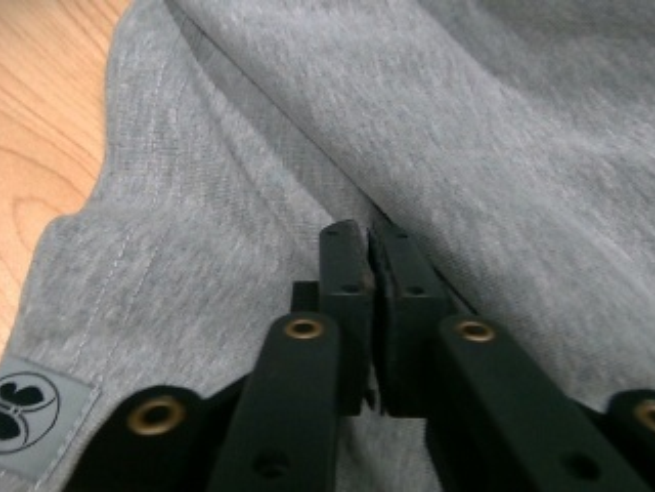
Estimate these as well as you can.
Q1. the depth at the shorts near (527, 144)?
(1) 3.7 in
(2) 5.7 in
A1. 2

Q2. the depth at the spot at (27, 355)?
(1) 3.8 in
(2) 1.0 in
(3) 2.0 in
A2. 1

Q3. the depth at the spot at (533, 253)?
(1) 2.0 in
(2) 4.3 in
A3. 2

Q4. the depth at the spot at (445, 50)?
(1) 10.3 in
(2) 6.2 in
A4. 2

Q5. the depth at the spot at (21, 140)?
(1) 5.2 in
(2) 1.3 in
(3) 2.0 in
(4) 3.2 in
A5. 1

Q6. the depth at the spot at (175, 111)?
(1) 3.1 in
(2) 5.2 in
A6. 2

